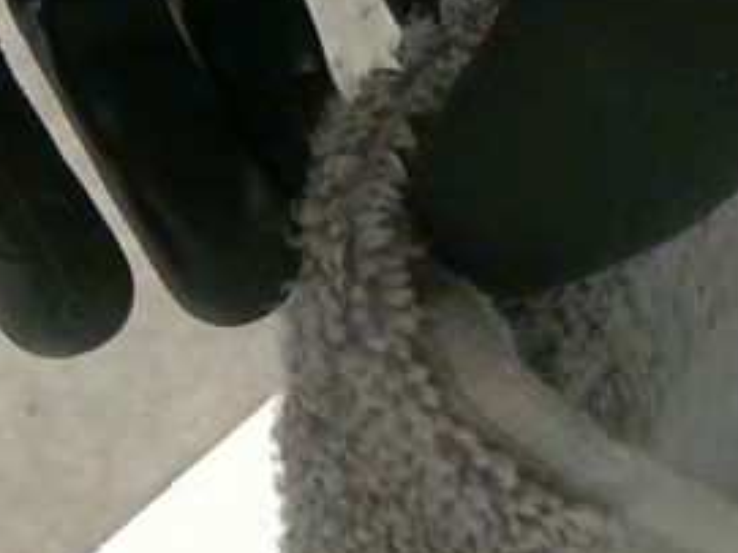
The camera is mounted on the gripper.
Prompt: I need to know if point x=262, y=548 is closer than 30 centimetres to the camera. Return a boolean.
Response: False

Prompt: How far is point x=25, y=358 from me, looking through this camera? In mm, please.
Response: 679 millimetres

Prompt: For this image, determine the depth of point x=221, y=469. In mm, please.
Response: 687 millimetres

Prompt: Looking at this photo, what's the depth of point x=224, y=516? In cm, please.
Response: 62.1 centimetres

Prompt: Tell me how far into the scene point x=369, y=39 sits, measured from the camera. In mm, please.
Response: 755 millimetres

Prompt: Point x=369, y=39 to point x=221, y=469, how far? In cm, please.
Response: 31.3 centimetres

